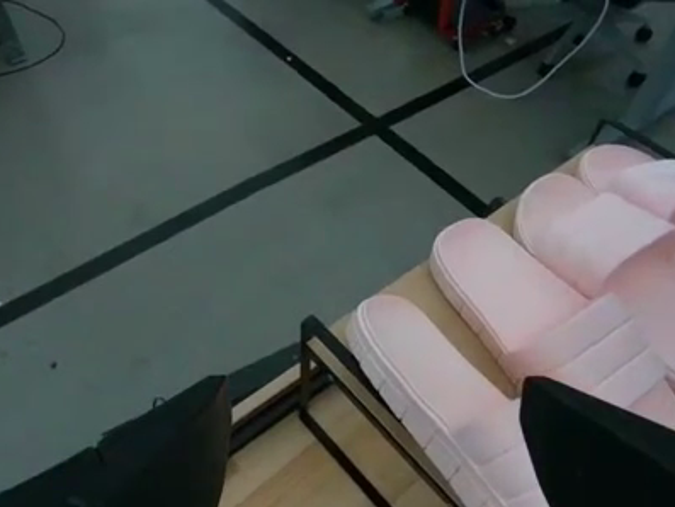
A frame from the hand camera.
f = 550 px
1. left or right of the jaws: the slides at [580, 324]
right
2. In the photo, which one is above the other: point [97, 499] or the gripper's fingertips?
the gripper's fingertips
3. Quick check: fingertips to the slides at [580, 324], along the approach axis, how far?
about 267 millimetres
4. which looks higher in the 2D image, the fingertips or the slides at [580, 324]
the slides at [580, 324]
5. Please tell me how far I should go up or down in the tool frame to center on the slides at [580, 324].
down by 86 millimetres
